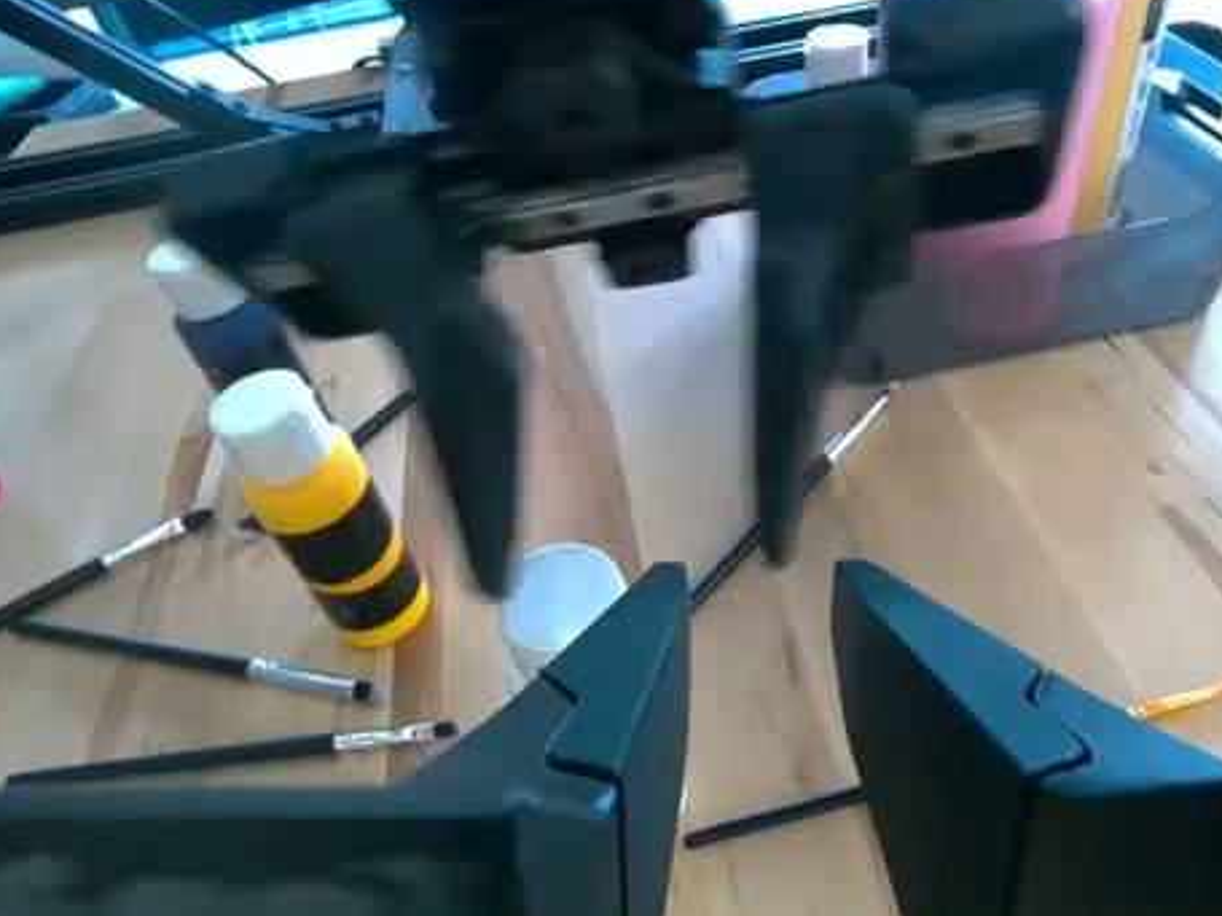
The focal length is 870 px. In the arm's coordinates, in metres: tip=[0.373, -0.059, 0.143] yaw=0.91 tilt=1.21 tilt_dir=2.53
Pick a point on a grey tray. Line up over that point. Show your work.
Grey tray: at (1185, 216)
Going straight down, the gripper lands: below the picture
Error right in the picture ≈ 0.163 m
Error up in the picture ≈ 0.230 m
Picture right, in the arm's axes = (cos(yaw), sin(yaw)) = (cos(0.91), sin(0.91)) = (0.614, 0.790)
Picture up, in the arm's axes = (-sin(yaw), cos(yaw)) = (-0.790, 0.614)
Move = error right × picture right + error up × picture up = 0.163 × (0.614, 0.790) + 0.230 × (-0.790, 0.614) = (-0.082, 0.270) m
New position = tip + move = (0.373, -0.059) + (-0.082, 0.270) = (0.291, 0.211) m
Length of the move = √((-0.082)² + 0.270²) = 0.282 m
Lined up before moving (within 0.02 m)? 0.282 ≥ 0.02, so no
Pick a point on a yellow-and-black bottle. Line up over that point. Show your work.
Yellow-and-black bottle: at (329, 509)
Going straight down, the gripper lands: below the picture
Error right in the picture ≈ -0.128 m
Error up in the picture ≈ 0.107 m
Picture right, in the arm's axes = (cos(yaw), sin(yaw)) = (cos(0.91), sin(0.91)) = (0.614, 0.790)
Picture up, in the arm's axes = (-sin(yaw), cos(yaw)) = (-0.790, 0.614)
Move = error right × picture right + error up × picture up = -0.128 × (0.614, 0.790) + 0.107 × (-0.790, 0.614) = (-0.163, -0.035) m
New position = tip + move = (0.373, -0.059) + (-0.163, -0.035) = (0.210, -0.094) m
Length of the move = √((-0.163)² + (-0.035)²) = 0.167 m
Lined up before moving (within 0.02 m)? 0.167 ≥ 0.02, so no
